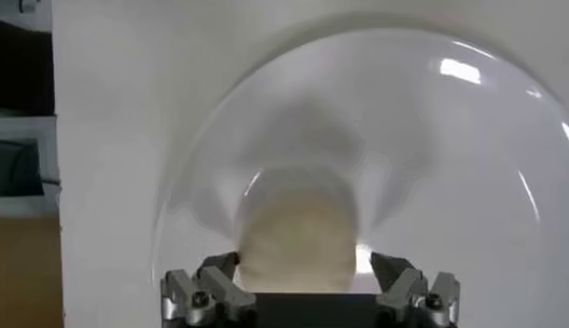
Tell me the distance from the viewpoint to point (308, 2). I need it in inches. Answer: About 10.1 in
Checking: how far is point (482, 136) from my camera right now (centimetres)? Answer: About 24.9 cm
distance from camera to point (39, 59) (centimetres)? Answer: About 69.0 cm
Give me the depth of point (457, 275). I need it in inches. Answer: About 9.9 in
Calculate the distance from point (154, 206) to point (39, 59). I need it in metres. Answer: About 0.627 m
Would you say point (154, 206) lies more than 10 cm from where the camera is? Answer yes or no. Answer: Yes
